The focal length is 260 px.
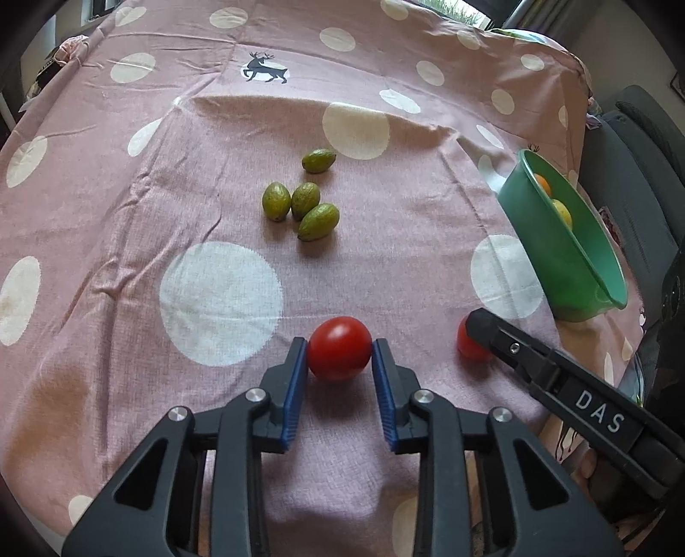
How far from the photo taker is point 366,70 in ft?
1.091

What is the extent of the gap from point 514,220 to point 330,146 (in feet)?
0.574

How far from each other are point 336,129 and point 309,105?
3.4 cm

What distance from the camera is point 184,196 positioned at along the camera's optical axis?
5.28 inches

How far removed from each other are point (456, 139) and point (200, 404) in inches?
12.32

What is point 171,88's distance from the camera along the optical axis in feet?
0.645

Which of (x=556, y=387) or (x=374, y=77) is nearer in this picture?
(x=556, y=387)

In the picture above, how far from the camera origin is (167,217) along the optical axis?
11.9cm

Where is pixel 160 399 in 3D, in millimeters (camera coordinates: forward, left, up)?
(88, 82, -54)

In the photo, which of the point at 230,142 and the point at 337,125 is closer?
the point at 230,142

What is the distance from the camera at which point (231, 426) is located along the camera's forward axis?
61mm

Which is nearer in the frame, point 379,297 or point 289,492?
point 289,492

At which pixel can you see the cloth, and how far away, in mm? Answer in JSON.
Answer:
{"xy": [213, 300], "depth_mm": 123}

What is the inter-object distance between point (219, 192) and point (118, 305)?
0.098m

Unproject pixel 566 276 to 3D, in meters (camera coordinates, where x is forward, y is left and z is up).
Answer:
(0.156, -0.180, 0.003)

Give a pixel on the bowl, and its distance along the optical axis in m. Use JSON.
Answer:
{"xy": [569, 274], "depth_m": 0.152}

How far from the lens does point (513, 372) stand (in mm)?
141

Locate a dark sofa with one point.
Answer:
[633, 171]

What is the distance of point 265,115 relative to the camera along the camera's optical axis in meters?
0.182

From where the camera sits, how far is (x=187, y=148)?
14.3cm
